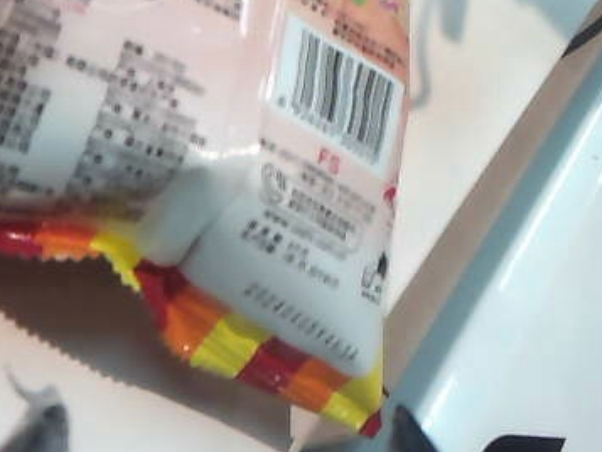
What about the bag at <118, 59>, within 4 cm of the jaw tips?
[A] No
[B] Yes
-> A
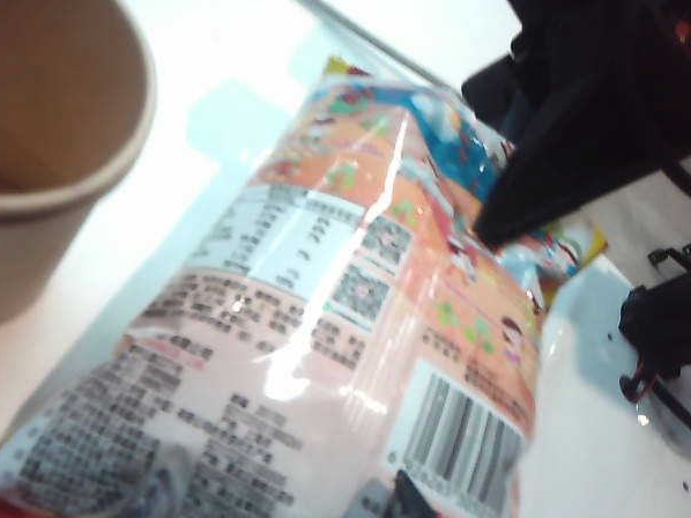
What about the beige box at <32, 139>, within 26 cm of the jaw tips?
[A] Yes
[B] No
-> A
